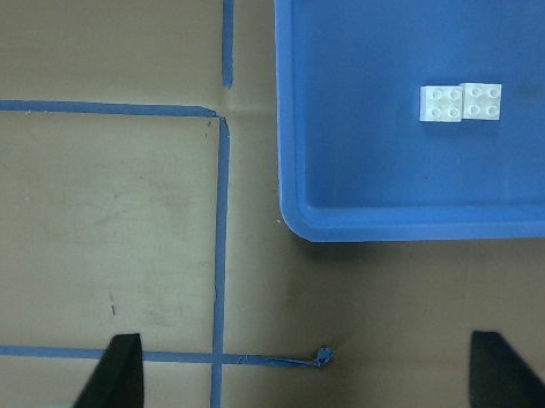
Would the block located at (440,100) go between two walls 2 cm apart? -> Nope
